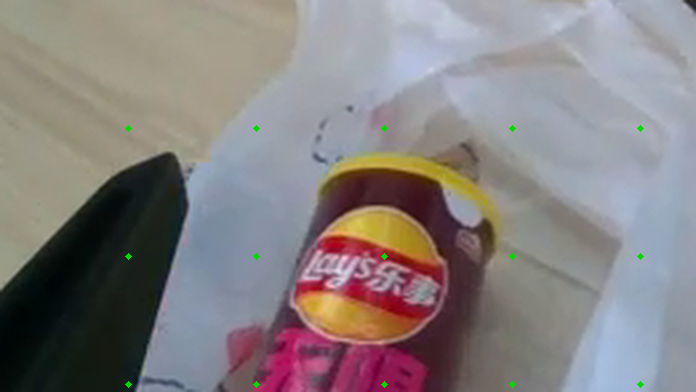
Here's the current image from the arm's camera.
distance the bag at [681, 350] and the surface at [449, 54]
0.172m

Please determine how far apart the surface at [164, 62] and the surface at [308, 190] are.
0.162m

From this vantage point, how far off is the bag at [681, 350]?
0.218m

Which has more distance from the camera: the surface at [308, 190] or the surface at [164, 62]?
The surface at [164, 62]

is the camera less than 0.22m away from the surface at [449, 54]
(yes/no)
No

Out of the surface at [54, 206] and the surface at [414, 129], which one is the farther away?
The surface at [54, 206]

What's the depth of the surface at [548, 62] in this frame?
0.346m

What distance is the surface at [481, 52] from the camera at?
0.351m

